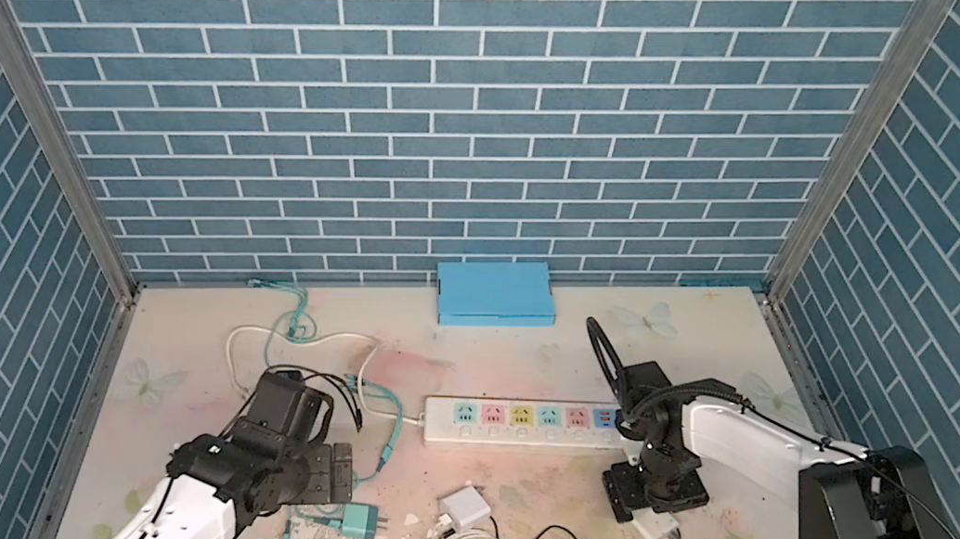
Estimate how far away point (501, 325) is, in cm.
118.8
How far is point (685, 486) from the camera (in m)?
0.847
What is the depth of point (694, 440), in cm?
68.4
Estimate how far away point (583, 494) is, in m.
0.982
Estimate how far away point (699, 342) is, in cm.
117.6
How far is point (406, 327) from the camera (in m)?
1.182
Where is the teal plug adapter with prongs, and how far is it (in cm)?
(361, 519), 92.3 cm
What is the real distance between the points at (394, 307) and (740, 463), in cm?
71.4
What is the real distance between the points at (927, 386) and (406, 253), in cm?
80.4
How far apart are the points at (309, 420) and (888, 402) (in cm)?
84.4
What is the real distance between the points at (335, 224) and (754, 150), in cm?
68.6
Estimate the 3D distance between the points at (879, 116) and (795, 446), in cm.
69.9
